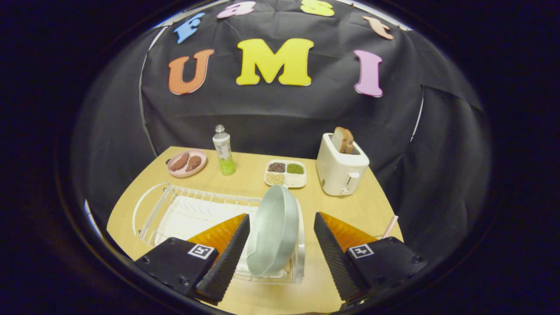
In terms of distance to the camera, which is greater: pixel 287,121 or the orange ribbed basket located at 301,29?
Not visible.
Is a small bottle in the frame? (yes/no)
Yes.
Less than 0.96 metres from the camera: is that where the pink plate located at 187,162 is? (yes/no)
Yes.
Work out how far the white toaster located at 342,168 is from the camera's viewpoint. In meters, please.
0.414
